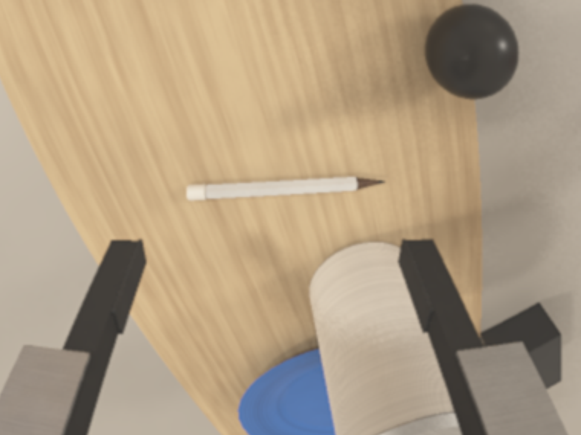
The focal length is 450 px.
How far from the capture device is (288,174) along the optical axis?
0.227 m

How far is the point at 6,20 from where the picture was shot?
168mm

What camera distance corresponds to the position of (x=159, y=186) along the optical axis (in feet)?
0.736

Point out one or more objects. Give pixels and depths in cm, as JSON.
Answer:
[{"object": "box", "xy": [534, 338], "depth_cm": 29.0}, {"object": "pencil", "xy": [279, 188], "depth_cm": 22.3}, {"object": "can", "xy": [381, 373], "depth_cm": 18.0}, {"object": "ball", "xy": [471, 51], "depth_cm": 15.9}]

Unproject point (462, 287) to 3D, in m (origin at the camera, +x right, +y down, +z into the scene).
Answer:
(0.115, 0.049, 0.288)

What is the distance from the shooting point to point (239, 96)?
7.96 inches

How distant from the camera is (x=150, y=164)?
217 millimetres

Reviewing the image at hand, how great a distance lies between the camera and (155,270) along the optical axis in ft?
0.835

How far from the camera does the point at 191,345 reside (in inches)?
11.53

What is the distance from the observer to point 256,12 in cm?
18.1
